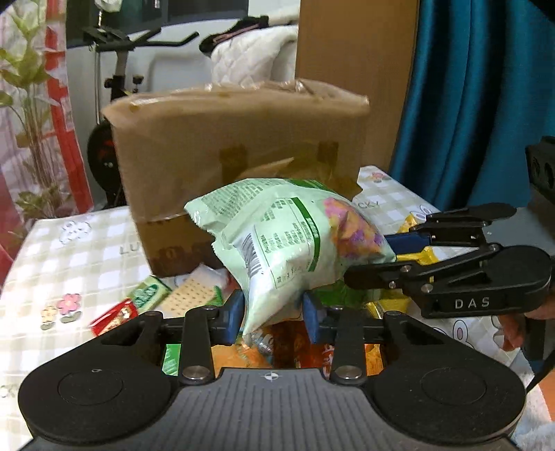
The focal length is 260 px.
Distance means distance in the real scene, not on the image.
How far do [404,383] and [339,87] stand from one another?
0.807 meters

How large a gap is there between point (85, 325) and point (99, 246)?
6.64 inches

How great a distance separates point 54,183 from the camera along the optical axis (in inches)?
31.50

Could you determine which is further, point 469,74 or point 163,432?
point 469,74

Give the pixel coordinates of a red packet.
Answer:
(114,317)

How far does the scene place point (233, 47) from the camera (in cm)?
79.4

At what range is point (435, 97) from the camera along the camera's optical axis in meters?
0.584

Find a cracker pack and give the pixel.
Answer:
(189, 297)

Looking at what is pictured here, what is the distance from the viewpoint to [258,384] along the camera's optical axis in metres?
0.058

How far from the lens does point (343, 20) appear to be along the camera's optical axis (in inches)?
21.71

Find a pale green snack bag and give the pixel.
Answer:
(288, 243)

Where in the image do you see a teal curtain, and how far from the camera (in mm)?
(468, 104), 480 mm

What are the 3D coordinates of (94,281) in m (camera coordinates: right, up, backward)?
(-0.277, -0.067, -0.336)

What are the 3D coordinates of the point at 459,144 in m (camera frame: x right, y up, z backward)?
(0.476, 0.241, -0.539)

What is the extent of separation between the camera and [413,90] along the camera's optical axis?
0.622 metres

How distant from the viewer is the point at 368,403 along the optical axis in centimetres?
4.9

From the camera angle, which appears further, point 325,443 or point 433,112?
point 433,112

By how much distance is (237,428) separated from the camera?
0.140 feet

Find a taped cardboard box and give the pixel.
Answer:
[243, 146]

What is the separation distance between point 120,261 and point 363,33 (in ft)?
2.696

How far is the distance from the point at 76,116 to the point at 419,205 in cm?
178.5

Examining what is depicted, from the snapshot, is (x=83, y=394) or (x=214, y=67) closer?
(x=83, y=394)

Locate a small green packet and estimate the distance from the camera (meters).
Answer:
(149, 293), 0.299 meters
